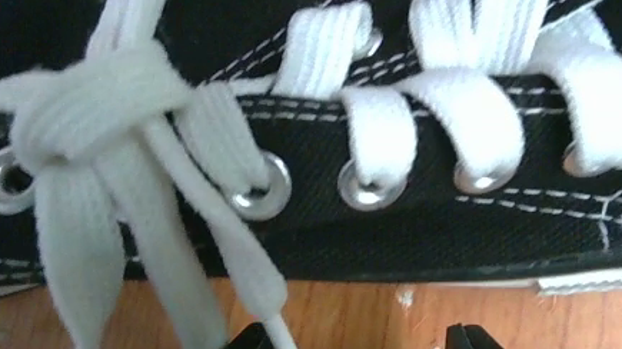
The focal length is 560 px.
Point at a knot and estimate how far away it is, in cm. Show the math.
Location: (86, 105)
Edges: (14, 150), (167, 60)
Size in the image = √((167 - 14)² + (150 - 60)²) = 178 px
Actual size ≈ 2.0 cm
Distance = focal length · actual size / size in the image = 560 · 2.0 / 178 = 6.3 cm
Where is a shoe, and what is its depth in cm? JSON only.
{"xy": [575, 129], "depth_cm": 7.4}
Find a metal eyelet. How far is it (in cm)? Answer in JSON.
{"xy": [0, 198], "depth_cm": 7.6}
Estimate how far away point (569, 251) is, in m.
0.09
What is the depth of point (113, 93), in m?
0.07
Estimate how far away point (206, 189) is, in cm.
7.5
